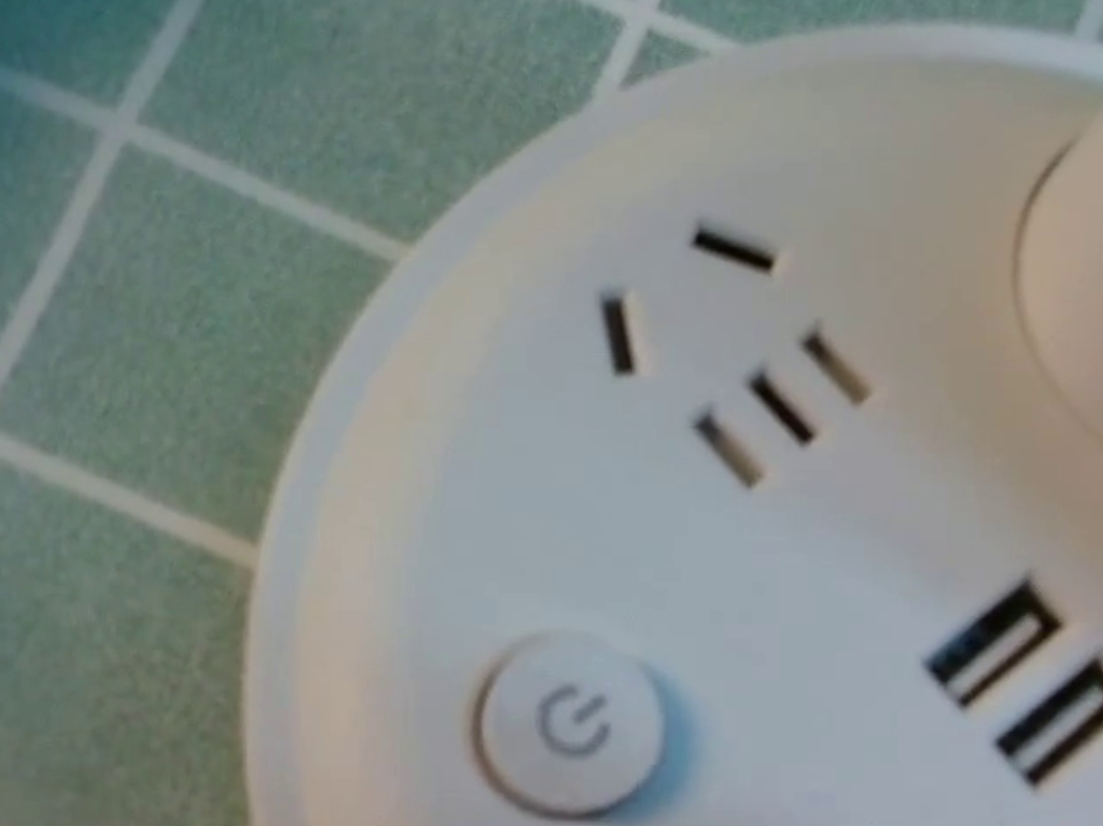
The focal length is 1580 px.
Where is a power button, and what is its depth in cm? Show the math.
Position in the image: (573, 702)
Edges: (478, 725), (664, 725)
Apparent size = 664 - 478 = 186 px
True size: about 1.5 cm
Distance from the camera = focal length * true size / apparent size = 1580 * 1.5 / 186 = 12.7 cm
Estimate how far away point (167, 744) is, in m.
0.16
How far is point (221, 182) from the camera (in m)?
0.17
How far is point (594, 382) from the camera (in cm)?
13.8
